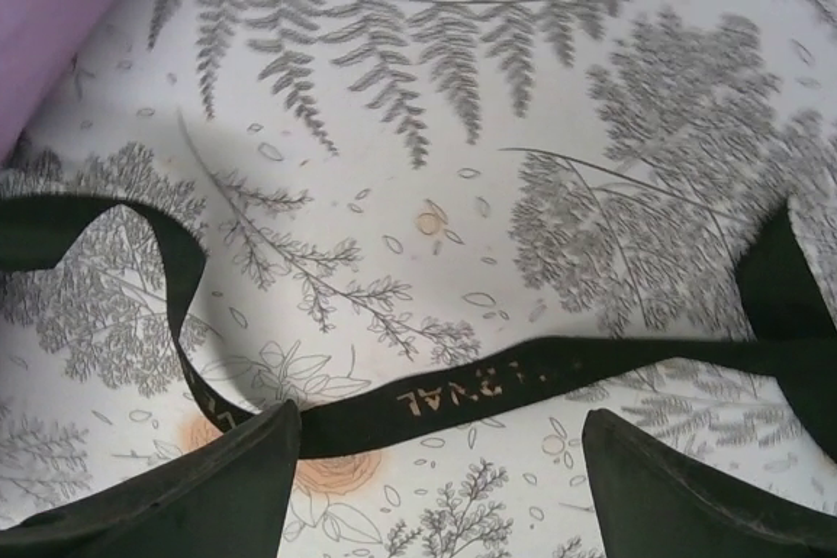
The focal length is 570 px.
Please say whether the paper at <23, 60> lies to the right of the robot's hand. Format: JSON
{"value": false}
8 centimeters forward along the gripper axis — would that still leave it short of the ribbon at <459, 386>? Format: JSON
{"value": false}
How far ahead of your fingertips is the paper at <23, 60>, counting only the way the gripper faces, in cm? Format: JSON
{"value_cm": 8.4}
